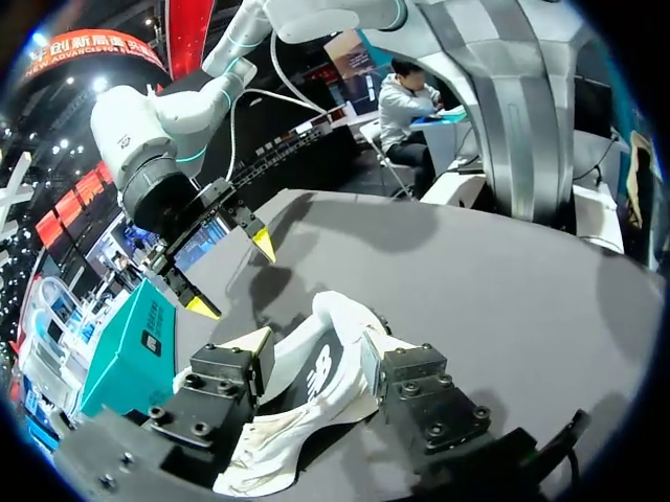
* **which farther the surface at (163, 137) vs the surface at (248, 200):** the surface at (248, 200)
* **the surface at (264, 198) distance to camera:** 2.310 m
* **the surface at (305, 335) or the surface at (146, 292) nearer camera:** the surface at (305, 335)
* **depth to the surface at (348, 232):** 0.441 m
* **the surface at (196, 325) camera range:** 0.441 m
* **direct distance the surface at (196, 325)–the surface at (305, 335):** 0.399 m
